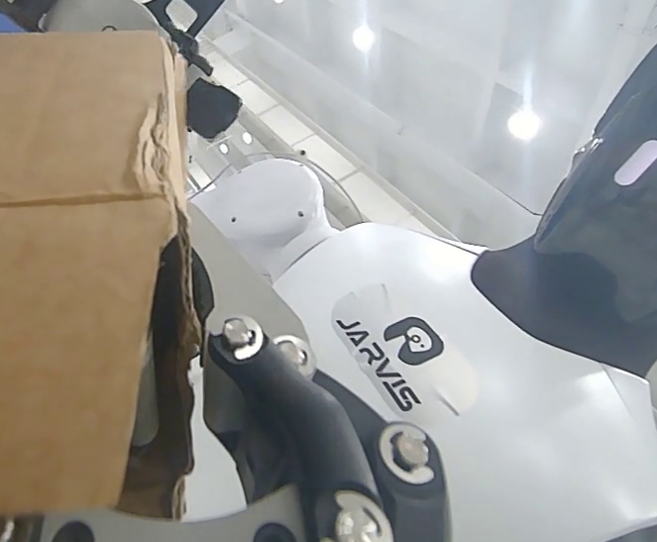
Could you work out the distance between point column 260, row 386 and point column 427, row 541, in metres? I get 0.031m.
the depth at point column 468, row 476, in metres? The depth is 0.306m.
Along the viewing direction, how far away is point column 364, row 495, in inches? Maybe 2.8in.
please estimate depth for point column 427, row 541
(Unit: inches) Approximately 2.9in.
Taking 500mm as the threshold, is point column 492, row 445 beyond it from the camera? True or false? False.
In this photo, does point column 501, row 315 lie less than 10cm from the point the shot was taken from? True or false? False.
